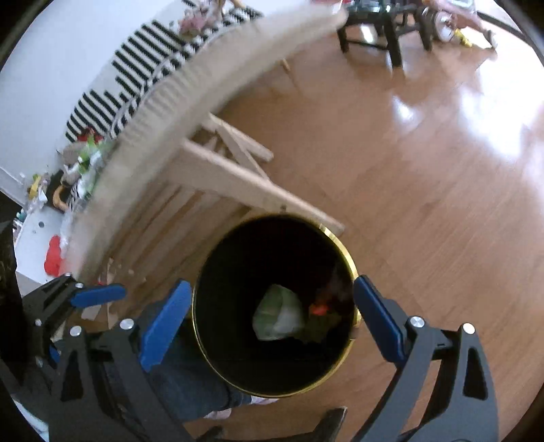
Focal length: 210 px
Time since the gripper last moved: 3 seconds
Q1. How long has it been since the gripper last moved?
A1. 3 seconds

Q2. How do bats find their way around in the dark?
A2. Most bats make high-pitched sounds and listen for the echoes.

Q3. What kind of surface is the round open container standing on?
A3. A shiny brown floor

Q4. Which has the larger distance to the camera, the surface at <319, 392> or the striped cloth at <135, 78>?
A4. The striped cloth at <135, 78>.

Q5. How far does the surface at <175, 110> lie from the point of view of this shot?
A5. 14.7 cm.

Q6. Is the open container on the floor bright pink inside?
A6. No, the inside of the container is black.

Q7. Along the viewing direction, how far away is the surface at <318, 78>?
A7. 82.7 cm.

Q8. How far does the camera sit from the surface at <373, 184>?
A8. 50.9 cm.

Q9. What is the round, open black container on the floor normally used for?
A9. Holding trash

